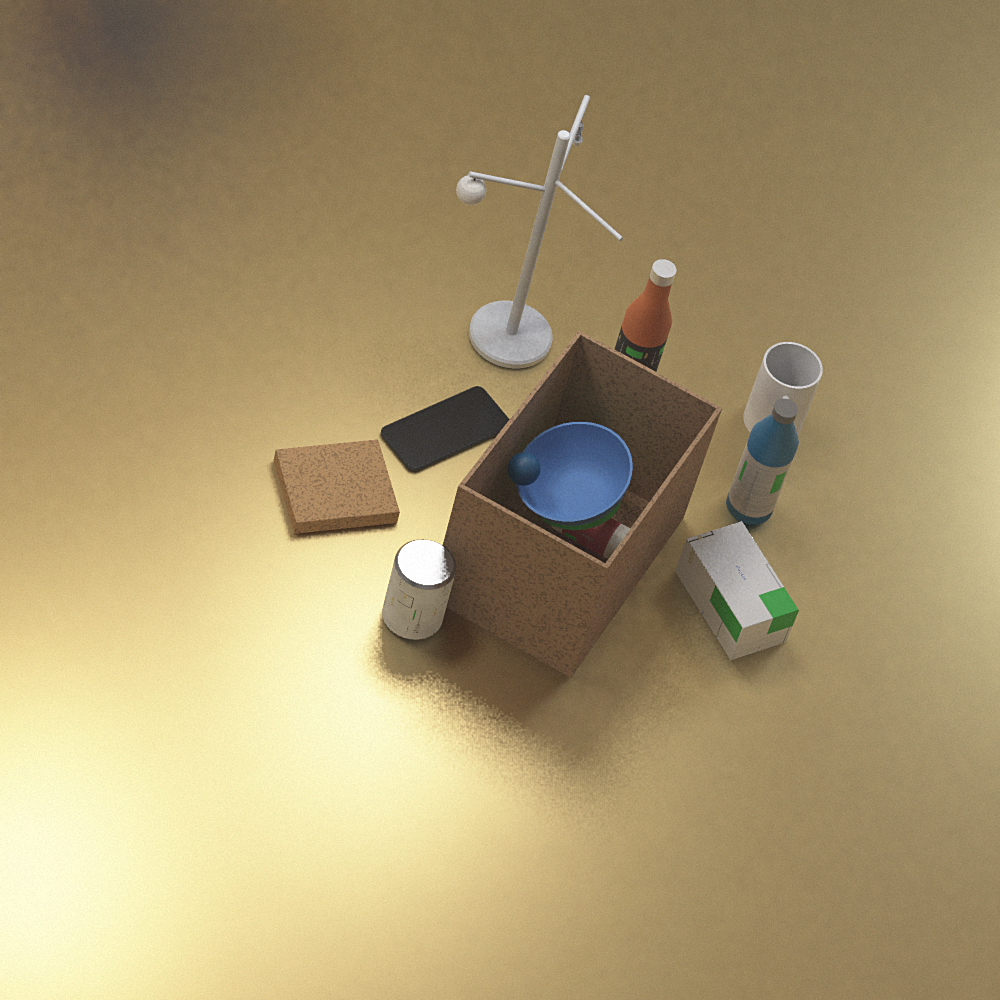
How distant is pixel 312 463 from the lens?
4140 mm

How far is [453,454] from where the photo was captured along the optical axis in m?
4.21

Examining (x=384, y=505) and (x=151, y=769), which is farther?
(x=384, y=505)

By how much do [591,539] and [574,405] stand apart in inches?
6.79

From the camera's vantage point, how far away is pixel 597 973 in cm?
378.9

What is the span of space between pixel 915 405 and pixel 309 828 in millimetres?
1070

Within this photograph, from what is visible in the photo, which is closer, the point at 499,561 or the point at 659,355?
the point at 499,561

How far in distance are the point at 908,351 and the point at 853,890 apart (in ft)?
2.82

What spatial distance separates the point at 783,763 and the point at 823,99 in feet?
3.74

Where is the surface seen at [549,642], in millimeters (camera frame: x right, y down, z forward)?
(59, 170, 4012)

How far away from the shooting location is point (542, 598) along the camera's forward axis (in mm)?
3963

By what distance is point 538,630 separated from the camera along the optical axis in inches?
157.76

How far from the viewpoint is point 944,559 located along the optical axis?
425.1 cm

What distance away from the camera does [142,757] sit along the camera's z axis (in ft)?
12.67

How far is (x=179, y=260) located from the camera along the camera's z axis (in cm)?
433.8

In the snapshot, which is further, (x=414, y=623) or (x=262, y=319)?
(x=262, y=319)

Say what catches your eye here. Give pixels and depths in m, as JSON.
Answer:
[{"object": "mug", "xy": [784, 381], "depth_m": 4.335}, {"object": "ball", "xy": [471, 190], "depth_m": 4.088}]

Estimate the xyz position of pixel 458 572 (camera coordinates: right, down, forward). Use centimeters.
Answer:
(-4.9, 8.6, 401.1)
